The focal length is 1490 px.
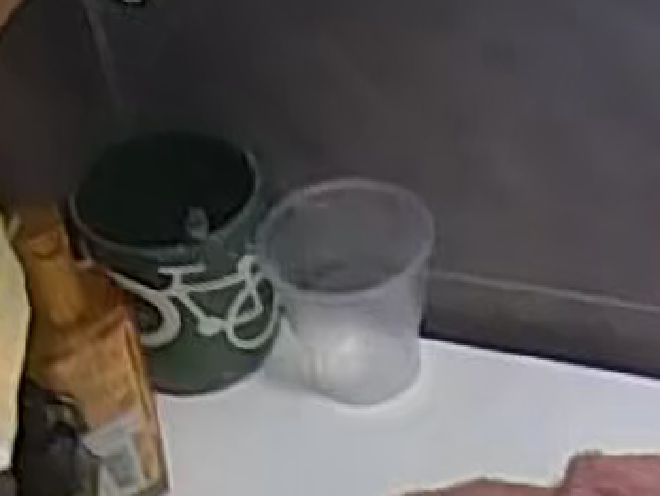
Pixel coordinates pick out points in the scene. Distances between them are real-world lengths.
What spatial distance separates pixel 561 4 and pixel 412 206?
0.443 ft

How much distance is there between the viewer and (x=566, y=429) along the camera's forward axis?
68.0 cm

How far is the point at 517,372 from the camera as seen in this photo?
2.211ft

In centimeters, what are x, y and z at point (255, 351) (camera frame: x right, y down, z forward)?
(-3.3, 4.6, 66.1)

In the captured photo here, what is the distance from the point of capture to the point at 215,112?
65.2cm

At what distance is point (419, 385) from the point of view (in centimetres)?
66.7

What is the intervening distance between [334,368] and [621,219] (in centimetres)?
14.4

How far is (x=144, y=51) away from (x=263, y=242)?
0.09 m

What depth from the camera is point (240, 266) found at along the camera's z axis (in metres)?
0.64

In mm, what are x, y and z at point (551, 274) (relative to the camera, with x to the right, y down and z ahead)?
(98, 12, 655)

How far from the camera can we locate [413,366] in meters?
0.67

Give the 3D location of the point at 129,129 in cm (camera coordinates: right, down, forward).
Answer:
(-8.8, -5.2, 66.6)

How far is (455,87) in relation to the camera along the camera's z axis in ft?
1.96

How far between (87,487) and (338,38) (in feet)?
0.66

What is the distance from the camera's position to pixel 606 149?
23.22 inches

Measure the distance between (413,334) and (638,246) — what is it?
10.8 centimetres

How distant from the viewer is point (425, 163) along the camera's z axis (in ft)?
2.09

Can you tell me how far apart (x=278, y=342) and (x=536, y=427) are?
0.13 metres
